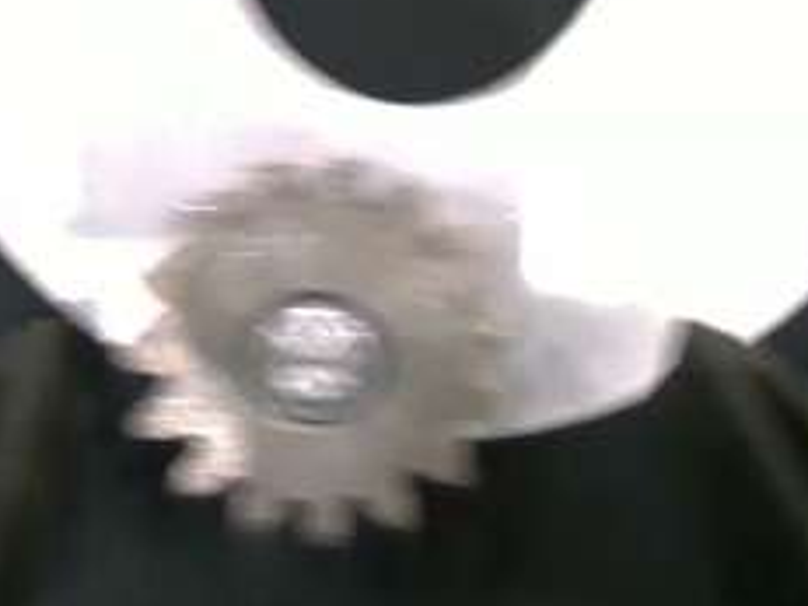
direction to move the white disc to reach the gear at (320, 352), left or right: left
The white disc is the target; the vertical direction the gear needs to travel in the image is up.
